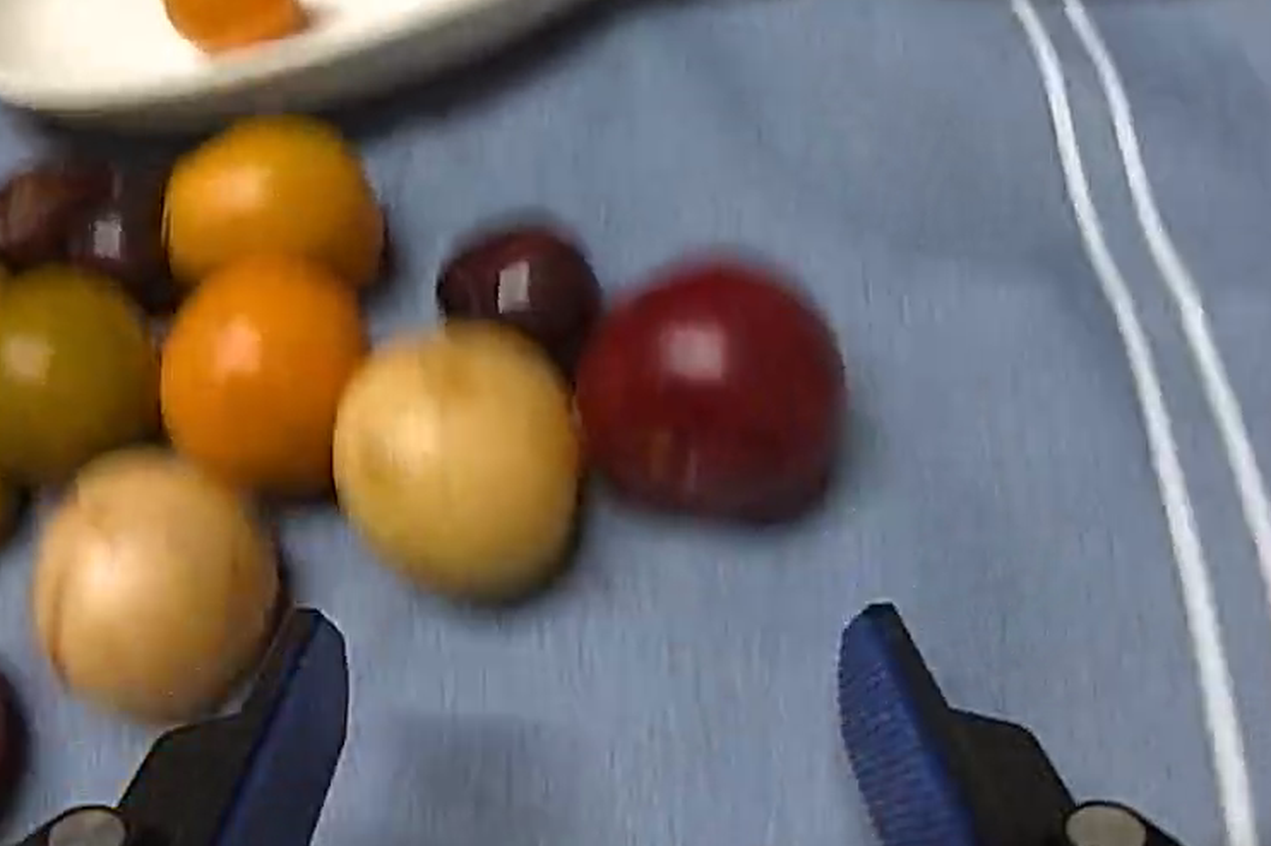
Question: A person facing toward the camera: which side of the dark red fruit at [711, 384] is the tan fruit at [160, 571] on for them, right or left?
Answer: Right

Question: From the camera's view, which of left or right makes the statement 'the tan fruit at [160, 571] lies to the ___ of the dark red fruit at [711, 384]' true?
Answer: Left

